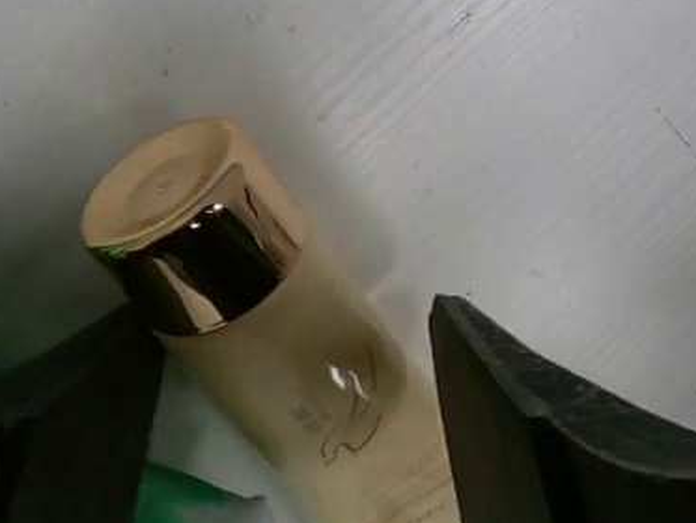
The camera is separated from the spot at (592,346) by 19.7 cm.
The real-world distance between the spot at (364,56) and the spot at (112,165) is approximately 5.2 cm.
Along the camera's viewing axis, the spot at (693,292) is 20.0 cm out.
